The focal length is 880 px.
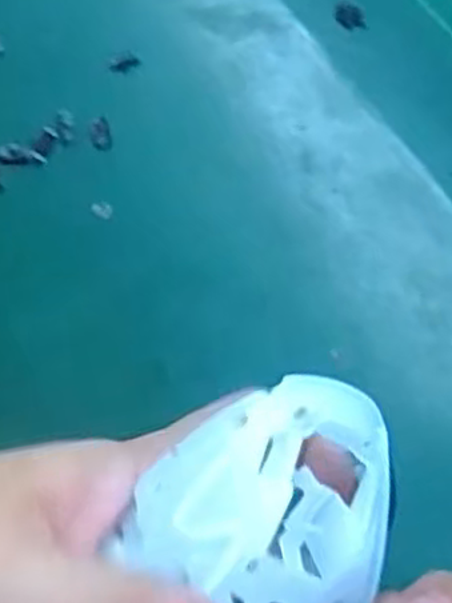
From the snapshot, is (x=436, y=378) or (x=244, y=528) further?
(x=436, y=378)

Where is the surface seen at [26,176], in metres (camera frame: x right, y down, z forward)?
(-0.084, -0.053, 0.373)

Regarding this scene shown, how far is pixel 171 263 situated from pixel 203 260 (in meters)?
0.01

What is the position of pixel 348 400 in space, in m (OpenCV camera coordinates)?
(0.032, 0.026, 0.233)

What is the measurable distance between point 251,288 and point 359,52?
0.390ft

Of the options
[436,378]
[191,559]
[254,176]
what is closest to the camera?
[191,559]

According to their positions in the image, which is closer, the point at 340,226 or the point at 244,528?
the point at 244,528

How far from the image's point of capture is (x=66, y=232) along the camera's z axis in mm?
361

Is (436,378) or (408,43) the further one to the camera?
(408,43)

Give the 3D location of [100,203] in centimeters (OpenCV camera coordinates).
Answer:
(-5.1, -4.0, 36.2)

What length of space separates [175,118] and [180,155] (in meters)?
0.02

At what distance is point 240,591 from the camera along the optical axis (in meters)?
0.22

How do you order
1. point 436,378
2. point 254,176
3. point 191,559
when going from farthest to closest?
point 254,176 > point 436,378 > point 191,559

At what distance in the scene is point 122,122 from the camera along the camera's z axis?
37.7 centimetres

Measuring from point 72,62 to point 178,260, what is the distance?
0.11m

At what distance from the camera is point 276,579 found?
0.720 feet

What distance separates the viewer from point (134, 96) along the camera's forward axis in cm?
38.1

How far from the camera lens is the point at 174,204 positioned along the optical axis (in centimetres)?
35.7

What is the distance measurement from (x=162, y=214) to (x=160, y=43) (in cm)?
8.6

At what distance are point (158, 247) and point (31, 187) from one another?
0.06 m

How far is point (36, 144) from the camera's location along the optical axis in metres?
0.38

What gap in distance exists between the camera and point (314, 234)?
13.59 inches

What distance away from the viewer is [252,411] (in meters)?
0.23
